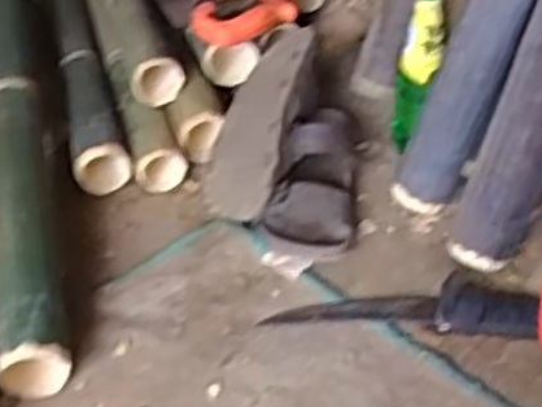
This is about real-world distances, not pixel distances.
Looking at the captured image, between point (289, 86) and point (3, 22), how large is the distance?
0.429 metres

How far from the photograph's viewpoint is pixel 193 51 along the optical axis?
1104 millimetres

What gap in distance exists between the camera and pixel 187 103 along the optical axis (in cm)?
105.5

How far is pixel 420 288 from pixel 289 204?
156 millimetres

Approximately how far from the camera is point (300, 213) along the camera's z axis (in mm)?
948

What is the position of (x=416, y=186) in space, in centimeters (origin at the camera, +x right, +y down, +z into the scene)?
(15.1, -1.8, 96.6)

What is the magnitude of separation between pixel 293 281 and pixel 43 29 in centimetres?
53.6

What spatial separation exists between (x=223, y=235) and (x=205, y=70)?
0.228m

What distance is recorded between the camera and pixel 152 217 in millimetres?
1022

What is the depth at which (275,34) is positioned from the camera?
1106 mm

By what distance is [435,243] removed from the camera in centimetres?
95.5

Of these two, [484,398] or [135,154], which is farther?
[135,154]

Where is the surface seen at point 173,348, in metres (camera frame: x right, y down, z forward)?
(-0.089, 0.132, 0.851)

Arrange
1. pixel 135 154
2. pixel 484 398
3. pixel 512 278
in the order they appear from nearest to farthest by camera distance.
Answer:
1. pixel 484 398
2. pixel 512 278
3. pixel 135 154

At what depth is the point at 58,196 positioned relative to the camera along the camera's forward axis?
1011 millimetres

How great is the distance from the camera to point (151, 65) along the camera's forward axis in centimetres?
105.3

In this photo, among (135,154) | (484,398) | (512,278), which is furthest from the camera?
(135,154)

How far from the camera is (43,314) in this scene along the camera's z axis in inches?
32.21

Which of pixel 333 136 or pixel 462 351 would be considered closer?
pixel 462 351

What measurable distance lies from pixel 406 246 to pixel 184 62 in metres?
0.337

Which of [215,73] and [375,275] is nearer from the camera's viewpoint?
[375,275]

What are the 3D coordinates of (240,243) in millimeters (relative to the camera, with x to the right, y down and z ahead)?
(-31, 41, 956)

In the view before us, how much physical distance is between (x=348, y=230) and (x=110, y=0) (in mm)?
484
